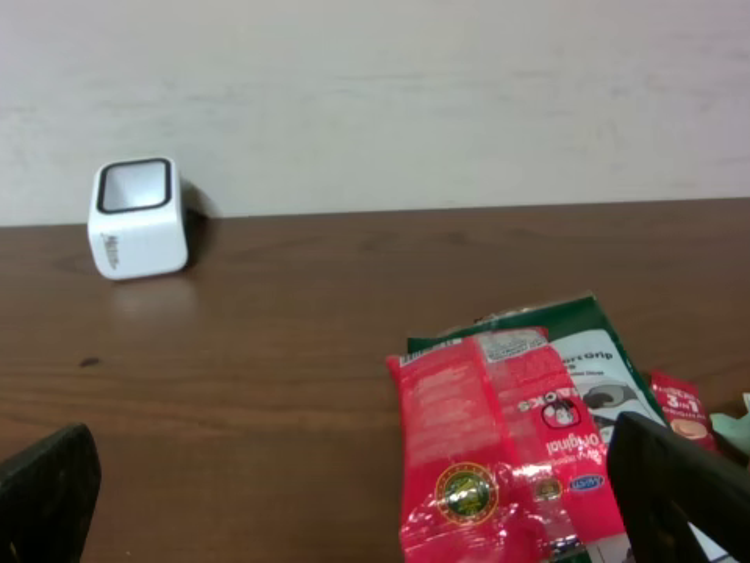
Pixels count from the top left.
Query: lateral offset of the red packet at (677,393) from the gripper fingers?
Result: 211 mm right, roughly.
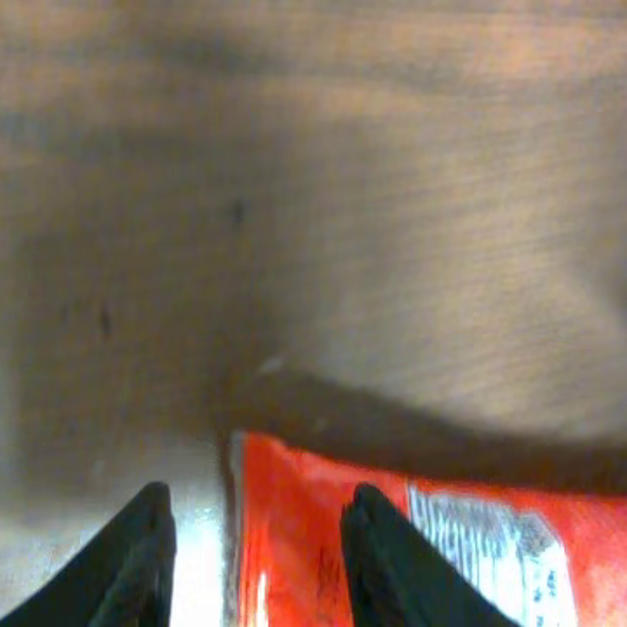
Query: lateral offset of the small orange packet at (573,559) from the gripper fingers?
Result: 69 mm right, roughly.
